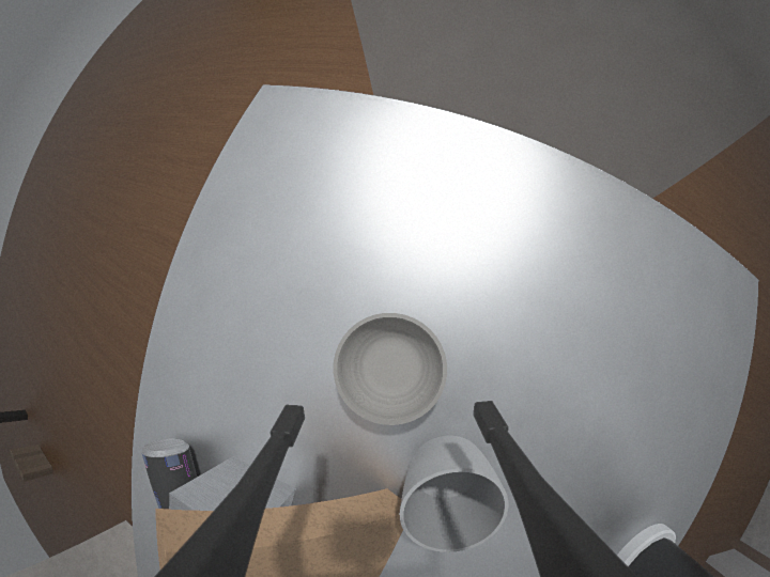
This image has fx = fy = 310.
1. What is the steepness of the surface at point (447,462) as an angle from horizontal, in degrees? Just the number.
89
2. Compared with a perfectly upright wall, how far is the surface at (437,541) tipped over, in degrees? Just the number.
0
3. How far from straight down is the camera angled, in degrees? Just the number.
10
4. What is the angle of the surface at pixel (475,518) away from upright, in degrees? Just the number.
2
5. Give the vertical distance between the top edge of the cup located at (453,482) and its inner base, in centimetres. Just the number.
6.7
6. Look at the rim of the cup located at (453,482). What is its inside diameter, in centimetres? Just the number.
6.3
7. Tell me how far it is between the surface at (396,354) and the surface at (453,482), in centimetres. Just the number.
12.0
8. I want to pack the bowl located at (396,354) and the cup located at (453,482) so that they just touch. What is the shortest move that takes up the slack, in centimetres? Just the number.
2.5
